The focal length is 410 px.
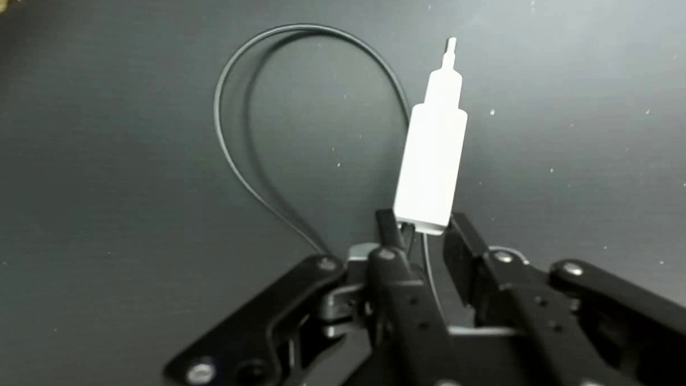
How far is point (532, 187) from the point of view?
12.01 inches

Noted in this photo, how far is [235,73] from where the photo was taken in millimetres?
334

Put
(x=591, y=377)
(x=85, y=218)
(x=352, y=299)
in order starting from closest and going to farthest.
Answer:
(x=591, y=377), (x=352, y=299), (x=85, y=218)

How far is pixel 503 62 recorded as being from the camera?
293 mm

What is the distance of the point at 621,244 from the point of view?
301mm

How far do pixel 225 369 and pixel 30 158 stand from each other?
1.358ft

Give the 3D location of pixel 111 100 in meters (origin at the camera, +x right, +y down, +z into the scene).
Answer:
(-0.200, -0.080, 0.362)

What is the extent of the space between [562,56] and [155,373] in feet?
1.487

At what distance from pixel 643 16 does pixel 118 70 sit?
39.8 cm

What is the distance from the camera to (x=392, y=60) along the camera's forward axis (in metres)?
0.308

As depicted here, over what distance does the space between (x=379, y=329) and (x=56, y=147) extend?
1.292 feet

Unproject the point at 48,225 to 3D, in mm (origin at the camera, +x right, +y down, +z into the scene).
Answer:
(-283, 31, 402)

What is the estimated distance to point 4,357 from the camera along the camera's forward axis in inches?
17.58

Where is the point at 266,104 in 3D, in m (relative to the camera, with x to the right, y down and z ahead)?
(-0.062, -0.072, 0.335)

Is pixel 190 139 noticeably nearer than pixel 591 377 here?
No

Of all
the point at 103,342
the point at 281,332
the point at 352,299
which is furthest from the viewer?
the point at 103,342

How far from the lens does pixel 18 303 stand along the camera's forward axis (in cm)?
42.8

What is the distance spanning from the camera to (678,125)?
279 millimetres

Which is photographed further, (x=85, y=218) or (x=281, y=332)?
(x=85, y=218)

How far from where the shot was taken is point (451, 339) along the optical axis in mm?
84

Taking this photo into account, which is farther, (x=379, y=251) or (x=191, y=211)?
(x=191, y=211)

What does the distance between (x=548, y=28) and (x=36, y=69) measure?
1.381ft

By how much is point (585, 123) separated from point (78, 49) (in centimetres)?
41.1
